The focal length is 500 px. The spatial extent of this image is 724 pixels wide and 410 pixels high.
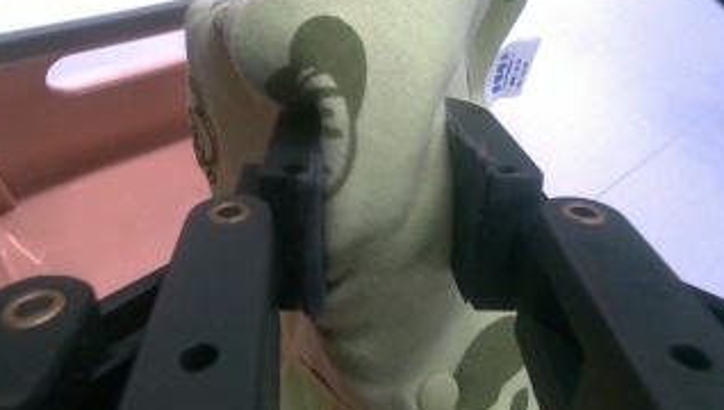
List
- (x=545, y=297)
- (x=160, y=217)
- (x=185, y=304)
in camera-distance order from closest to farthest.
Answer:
(x=185, y=304)
(x=545, y=297)
(x=160, y=217)

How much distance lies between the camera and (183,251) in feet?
0.226

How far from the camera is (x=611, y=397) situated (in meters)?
0.058

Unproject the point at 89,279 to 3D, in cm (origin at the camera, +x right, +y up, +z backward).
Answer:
(-12.8, -3.5, -22.9)

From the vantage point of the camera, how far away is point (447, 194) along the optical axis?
10.2cm

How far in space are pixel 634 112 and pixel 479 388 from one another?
0.417m

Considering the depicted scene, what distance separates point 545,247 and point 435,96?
0.124ft

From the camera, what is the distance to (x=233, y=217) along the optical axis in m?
0.080

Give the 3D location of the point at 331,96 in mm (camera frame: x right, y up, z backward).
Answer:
(-6, 21, -94)

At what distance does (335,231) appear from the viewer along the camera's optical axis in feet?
0.313

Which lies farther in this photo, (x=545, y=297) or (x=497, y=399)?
(x=497, y=399)

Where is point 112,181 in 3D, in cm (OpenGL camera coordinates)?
(-13.2, 1.3, -25.6)

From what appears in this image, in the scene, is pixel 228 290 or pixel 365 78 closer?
pixel 228 290

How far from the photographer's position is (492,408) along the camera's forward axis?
0.118 meters

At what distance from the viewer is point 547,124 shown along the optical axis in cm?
39.9

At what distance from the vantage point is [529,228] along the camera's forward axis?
86 mm

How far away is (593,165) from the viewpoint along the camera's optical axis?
0.394 m

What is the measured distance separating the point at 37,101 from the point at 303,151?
17.7 centimetres

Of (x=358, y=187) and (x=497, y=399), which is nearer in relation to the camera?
(x=358, y=187)

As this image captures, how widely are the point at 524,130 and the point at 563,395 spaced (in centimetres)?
33.8

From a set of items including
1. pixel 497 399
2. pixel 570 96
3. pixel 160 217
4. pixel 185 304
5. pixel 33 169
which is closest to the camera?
pixel 185 304

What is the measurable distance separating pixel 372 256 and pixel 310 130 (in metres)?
0.028

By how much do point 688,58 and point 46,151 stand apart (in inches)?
23.62
